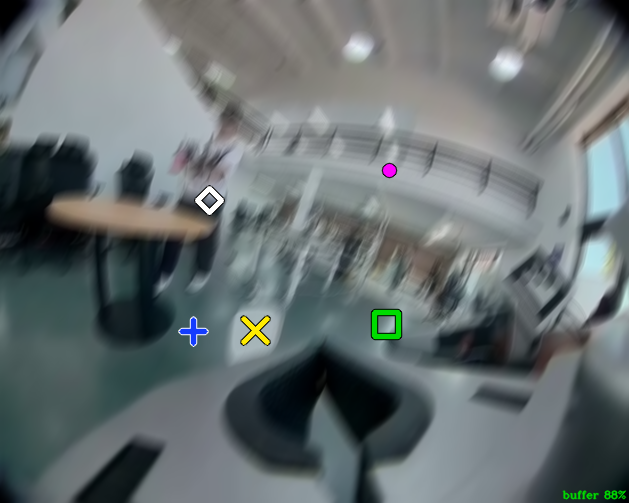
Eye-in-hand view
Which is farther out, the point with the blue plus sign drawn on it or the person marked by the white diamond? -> the person marked by the white diamond
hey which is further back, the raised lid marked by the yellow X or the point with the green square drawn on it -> the point with the green square drawn on it
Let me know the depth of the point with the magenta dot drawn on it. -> 321 cm
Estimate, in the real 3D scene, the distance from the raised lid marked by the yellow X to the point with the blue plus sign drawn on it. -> 81 cm
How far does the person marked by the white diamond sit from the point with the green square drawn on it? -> 254 cm
